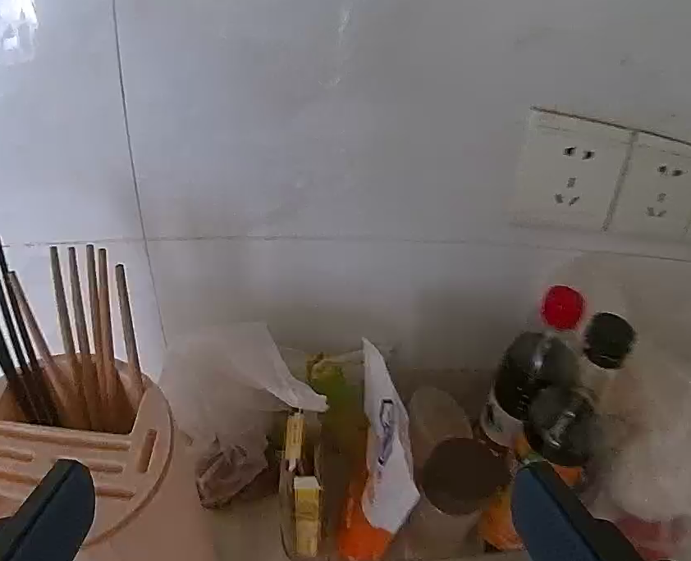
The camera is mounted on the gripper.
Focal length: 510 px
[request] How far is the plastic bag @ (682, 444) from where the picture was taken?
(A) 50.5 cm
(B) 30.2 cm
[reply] (B)
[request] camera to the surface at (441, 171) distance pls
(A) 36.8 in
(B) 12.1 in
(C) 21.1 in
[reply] (B)
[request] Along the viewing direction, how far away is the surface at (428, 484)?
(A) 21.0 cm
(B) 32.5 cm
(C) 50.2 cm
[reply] (B)
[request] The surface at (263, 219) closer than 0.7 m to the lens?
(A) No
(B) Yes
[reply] (B)
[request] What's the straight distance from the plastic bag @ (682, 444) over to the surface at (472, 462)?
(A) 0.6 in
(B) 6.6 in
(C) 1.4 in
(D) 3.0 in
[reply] (B)
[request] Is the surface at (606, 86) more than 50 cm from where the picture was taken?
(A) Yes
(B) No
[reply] (B)
